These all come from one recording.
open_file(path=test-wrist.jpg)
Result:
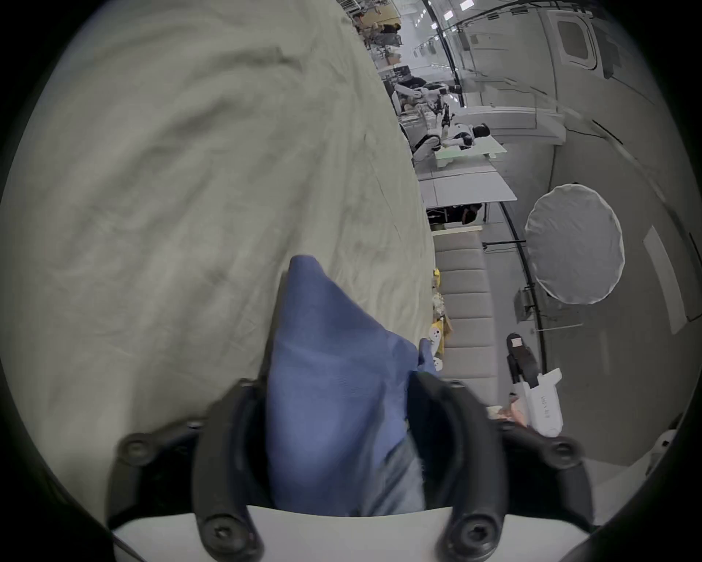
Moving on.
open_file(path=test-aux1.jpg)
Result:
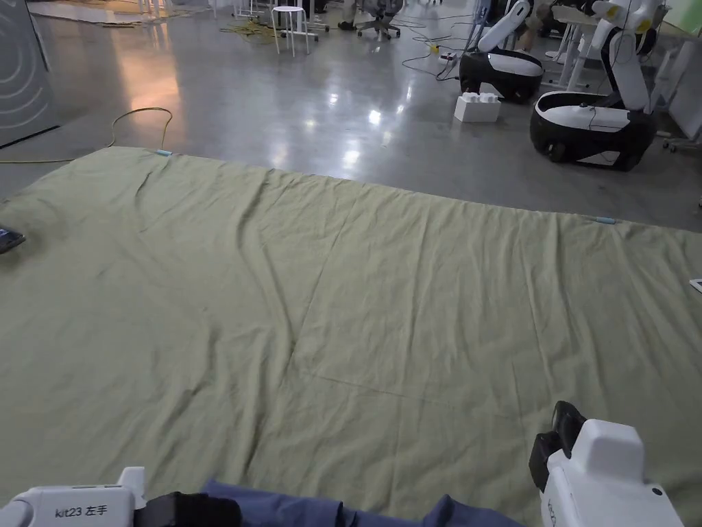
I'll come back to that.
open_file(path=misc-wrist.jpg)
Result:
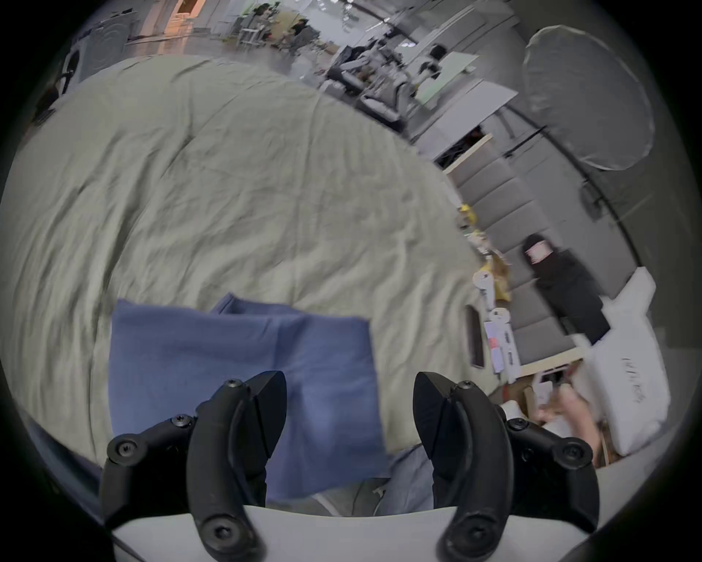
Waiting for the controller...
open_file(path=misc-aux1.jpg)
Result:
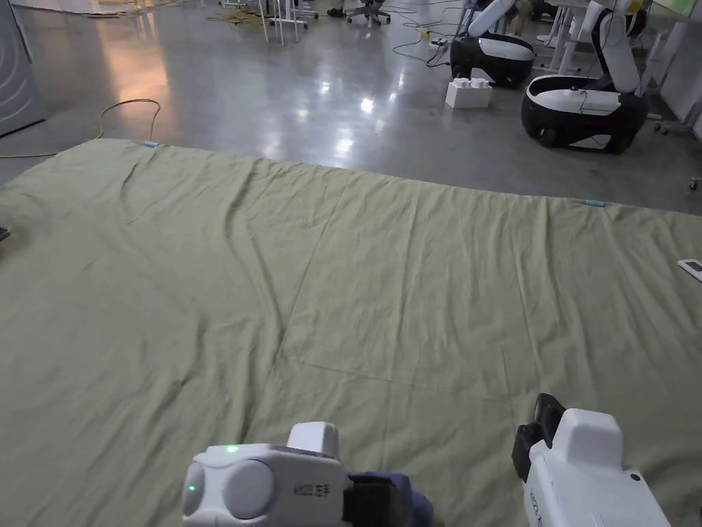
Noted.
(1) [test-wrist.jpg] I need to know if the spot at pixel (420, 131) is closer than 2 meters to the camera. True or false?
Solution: False.
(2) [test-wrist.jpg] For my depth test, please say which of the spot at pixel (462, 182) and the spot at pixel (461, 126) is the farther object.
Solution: The spot at pixel (462, 182).
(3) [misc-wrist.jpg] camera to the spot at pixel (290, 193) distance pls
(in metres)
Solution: 0.29 meters.
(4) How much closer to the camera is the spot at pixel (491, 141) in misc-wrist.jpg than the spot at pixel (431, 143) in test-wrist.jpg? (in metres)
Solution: 1.50 meters.
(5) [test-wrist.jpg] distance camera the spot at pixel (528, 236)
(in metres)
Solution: 1.16 meters.
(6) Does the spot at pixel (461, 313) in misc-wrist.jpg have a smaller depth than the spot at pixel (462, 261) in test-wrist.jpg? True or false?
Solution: True.
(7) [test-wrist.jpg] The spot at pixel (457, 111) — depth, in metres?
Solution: 3.66 meters.
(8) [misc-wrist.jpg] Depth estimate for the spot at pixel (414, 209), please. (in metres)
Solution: 0.54 meters.
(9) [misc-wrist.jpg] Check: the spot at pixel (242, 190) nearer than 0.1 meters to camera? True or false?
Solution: False.
